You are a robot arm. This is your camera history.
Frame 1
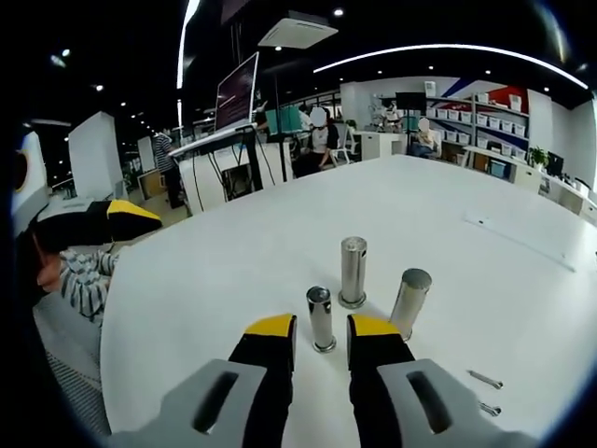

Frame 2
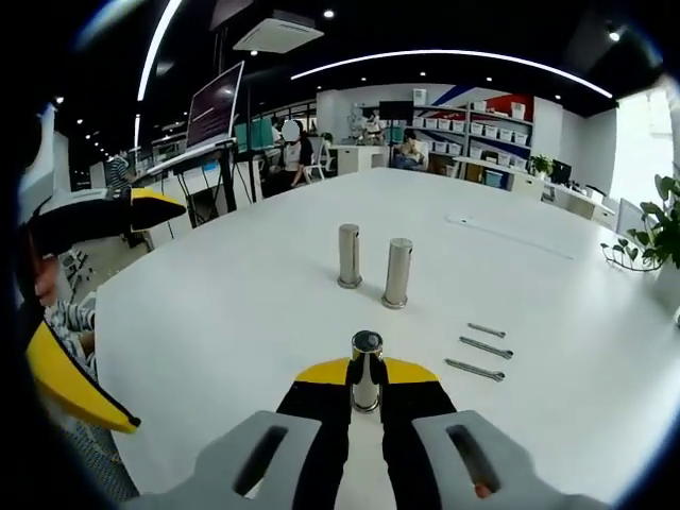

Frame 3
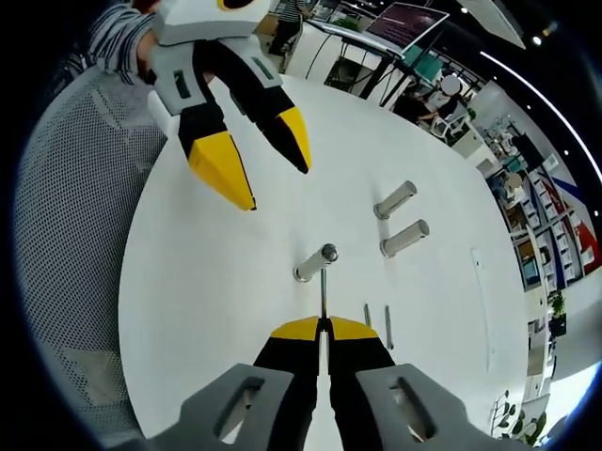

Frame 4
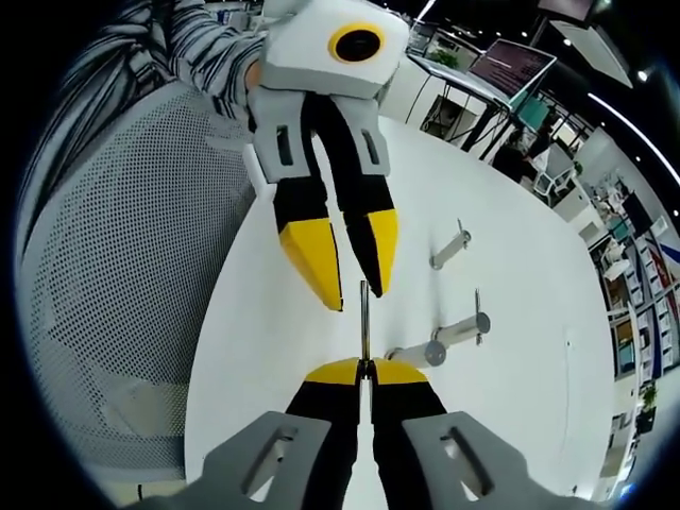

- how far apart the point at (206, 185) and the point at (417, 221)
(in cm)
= 26
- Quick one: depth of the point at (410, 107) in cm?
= 159
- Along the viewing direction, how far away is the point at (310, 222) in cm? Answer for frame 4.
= 10
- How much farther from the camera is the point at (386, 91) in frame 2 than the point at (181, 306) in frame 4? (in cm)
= 435
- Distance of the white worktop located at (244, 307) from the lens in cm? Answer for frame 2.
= 20
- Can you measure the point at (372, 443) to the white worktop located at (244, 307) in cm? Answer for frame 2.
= 17
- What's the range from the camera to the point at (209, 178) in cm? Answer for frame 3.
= 9
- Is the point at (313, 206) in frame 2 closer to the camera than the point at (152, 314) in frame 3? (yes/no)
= No
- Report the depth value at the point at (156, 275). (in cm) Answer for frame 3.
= 13
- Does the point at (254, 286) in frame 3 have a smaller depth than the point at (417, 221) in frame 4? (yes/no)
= Yes
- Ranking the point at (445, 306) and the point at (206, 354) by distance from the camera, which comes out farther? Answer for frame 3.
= point at (445, 306)
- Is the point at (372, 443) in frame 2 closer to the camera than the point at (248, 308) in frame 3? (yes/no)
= Yes
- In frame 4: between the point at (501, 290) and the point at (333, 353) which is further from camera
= point at (501, 290)
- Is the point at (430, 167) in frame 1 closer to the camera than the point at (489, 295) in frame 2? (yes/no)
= No
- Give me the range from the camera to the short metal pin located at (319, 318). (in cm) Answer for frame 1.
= 11
